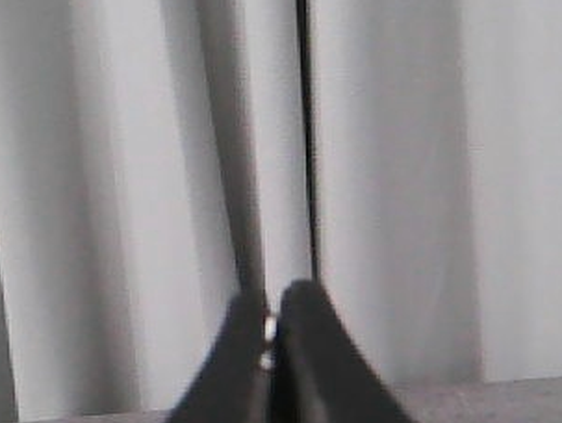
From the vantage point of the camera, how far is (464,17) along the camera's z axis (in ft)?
2.21

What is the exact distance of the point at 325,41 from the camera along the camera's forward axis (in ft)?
2.12

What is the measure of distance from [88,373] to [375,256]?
24.9 cm

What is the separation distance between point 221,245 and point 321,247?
0.247ft

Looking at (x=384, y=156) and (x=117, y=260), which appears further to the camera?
(x=117, y=260)

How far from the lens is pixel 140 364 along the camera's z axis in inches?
29.09

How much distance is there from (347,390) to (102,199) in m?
0.65

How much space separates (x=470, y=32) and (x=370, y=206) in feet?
0.49

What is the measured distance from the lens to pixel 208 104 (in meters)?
0.68

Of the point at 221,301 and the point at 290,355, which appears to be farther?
the point at 221,301

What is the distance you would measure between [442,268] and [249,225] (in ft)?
0.50

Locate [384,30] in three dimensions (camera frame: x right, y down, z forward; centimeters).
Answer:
(7.6, -13.1, 65.4)

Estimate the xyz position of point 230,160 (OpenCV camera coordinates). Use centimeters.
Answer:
(-3.8, -3.9, 69.8)

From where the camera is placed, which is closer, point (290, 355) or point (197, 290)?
point (290, 355)

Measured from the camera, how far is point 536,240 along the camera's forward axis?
693mm

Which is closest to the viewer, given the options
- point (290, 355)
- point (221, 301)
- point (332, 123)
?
point (290, 355)

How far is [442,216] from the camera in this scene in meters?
0.70

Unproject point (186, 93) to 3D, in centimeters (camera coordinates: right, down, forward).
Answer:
(-6.9, -8.6, 66.0)

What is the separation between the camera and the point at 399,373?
0.71 m

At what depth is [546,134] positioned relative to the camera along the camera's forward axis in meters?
0.67

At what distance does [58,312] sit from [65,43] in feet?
0.69

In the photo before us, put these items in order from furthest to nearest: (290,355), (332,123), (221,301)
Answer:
(221,301) → (332,123) → (290,355)

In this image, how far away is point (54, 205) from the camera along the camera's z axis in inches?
28.05
